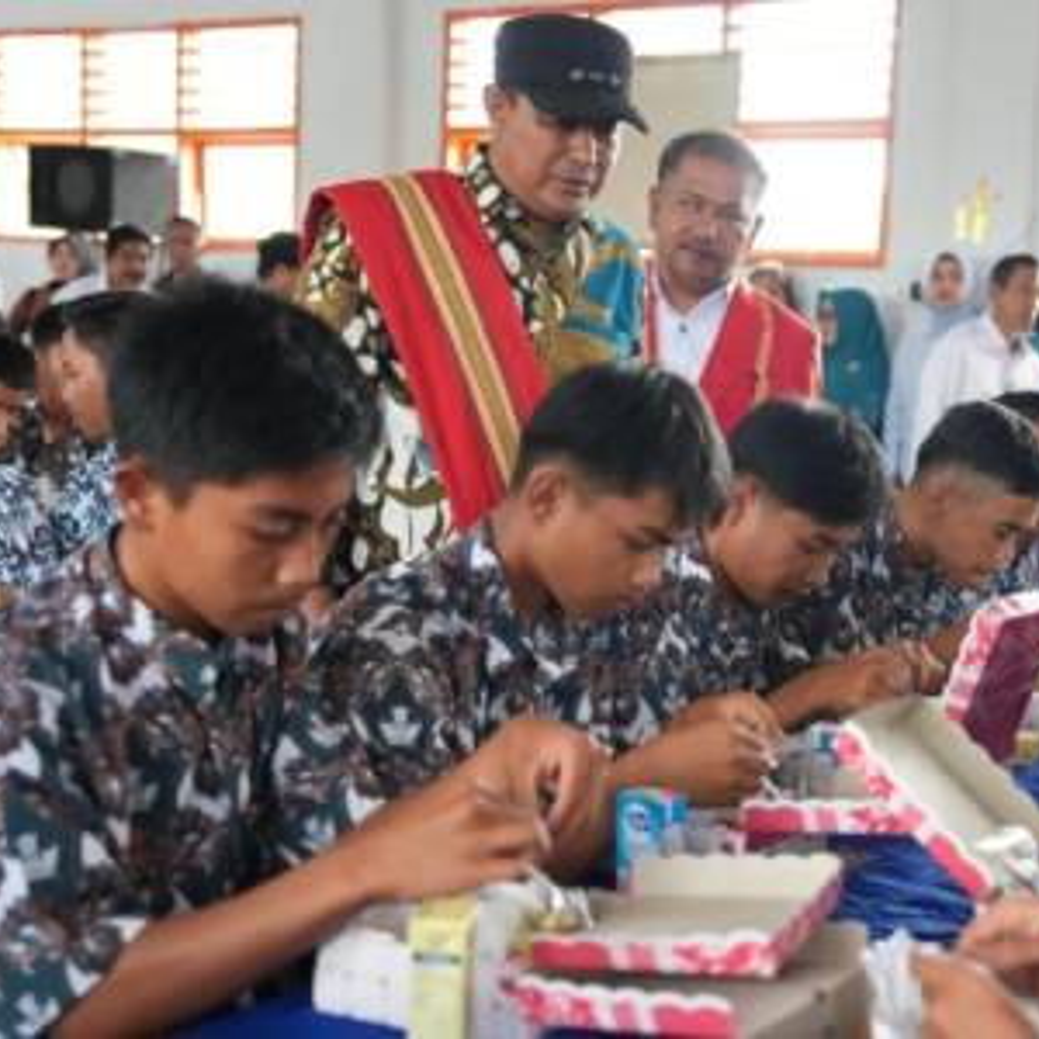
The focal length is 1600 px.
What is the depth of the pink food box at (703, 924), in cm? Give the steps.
Edges: (535, 934), (813, 934)
Actual size ≈ 19.9 cm
Size in pixels = 813 − 535 = 278 px
Distance from the camera = focal length × actual size / size in pixels = 1600 × 19.9 / 278 = 114.5 cm
